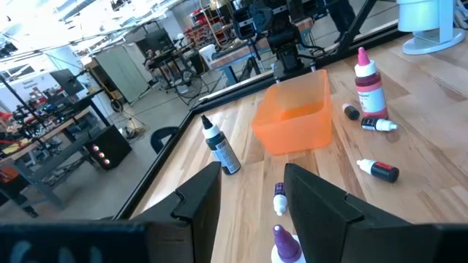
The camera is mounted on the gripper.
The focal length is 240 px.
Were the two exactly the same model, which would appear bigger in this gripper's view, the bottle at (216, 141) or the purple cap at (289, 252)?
the purple cap

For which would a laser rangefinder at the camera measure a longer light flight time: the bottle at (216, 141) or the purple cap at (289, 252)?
the bottle

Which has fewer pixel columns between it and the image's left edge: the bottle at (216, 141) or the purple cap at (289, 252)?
the bottle

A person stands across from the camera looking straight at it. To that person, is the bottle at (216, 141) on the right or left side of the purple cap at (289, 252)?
right

